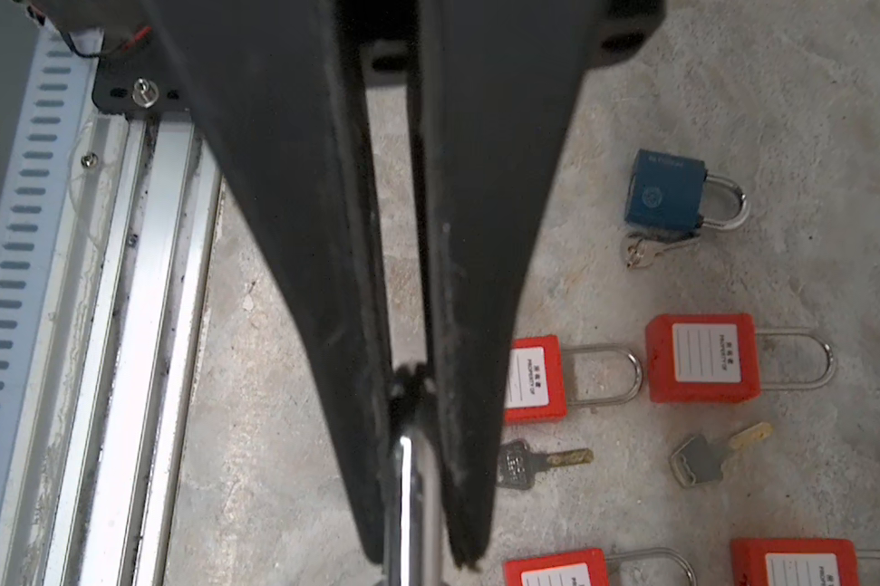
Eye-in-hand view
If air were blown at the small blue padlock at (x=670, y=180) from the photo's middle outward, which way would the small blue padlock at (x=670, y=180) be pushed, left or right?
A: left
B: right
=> B
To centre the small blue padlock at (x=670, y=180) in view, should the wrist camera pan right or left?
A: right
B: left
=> A
